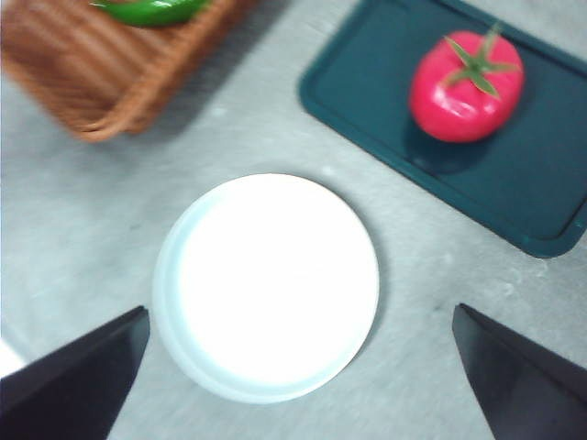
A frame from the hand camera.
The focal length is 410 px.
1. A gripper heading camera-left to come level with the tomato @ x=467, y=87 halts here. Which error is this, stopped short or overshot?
overshot
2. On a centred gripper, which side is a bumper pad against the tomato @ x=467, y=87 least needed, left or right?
left
